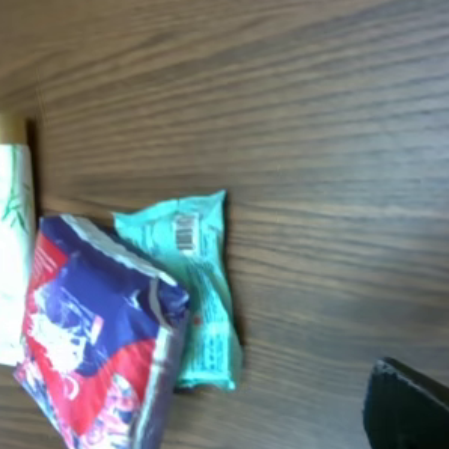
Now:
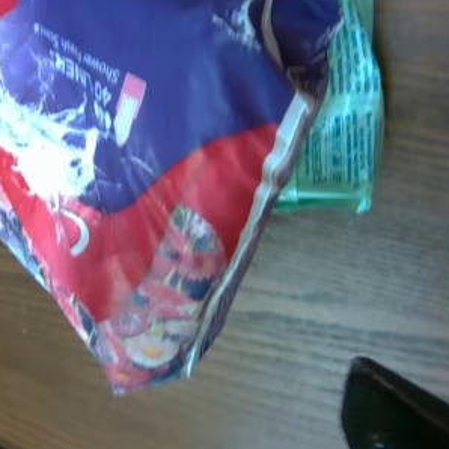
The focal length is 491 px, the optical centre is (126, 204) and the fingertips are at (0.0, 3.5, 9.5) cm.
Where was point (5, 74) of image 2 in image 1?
[46, 308]
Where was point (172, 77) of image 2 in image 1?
[112, 318]
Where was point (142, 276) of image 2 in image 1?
[100, 409]
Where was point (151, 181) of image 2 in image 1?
[104, 362]
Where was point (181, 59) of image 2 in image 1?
[114, 311]
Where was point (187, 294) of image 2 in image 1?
[120, 419]
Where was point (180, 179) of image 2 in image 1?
[115, 361]
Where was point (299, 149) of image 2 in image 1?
[175, 350]
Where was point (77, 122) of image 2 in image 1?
[77, 333]
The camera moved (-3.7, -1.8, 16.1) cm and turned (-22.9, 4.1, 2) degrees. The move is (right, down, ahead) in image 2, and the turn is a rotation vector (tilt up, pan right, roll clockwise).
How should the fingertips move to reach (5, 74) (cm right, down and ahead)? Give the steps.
Match in image 1: (46, 308)
Lens distortion: small
Without the rotation = (46, 308) rotated by (22.9, -4.1, -2) degrees = (10, 113)
Shift in y = 113 - 74 = 39 px
Pixels from centre = 113 - 204 = -91 px
Depth = (focal length · move down - pixels from centre · move ahead) / shift = (491 · (-1.8) - (-91) · 16.1) / 39 = (-883.8 - (-1465.1)) / 39 = 581.3 / 39 = 14.9 cm
Right of the camera = (x - centre x) · depth / focal length = (5 - 126) · 14.9 / 491 = -3.7 cm
Down from the camera = (y - centre y) · depth / focal length = (74 - 204) · 14.9 / 491 = -3.9 cm
From the fingertips = (right, down, depth) - fingertips = (-3.7, -3.9, 14.9) - (0.0, 3.5, 9.5) = (-3.7, -7.4, 5.4) cm
Between the fingers? no
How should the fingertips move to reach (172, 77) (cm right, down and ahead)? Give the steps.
Match in image 1: (112, 318)
Lens distortion: small
Without the rotation = (112, 318) rotated by (22.9, -4.1, -2) degrees = (77, 120)
Shift in x = 77 - 172 = -95 px
Pixels from centre = 77 - 126 = -49 px
Depth = (focal length · move right - pixels from centre · move ahead) / shift = (491 · (-3.7) - (-49) · 16.1) / (-95) = (-1816.7 - (-788.9)) / (-95) = -1027.8 / (-95) = 10.8 cm
Right of the camera = (x - centre x) · depth / focal length = (172 - 126) · 10.8 / 491 = 1.0 cm
Down from the camera = (y - centre y) · depth / focal length = (77 - 204) · 10.8 / 491 = -2.8 cm
From the fingertips = (right, down, depth) - fingertips = (1.0, -2.8, 10.8) - (0.0, 3.5, 9.5) = (1.0, -6.3, 1.3) cm
Between the fingers? no
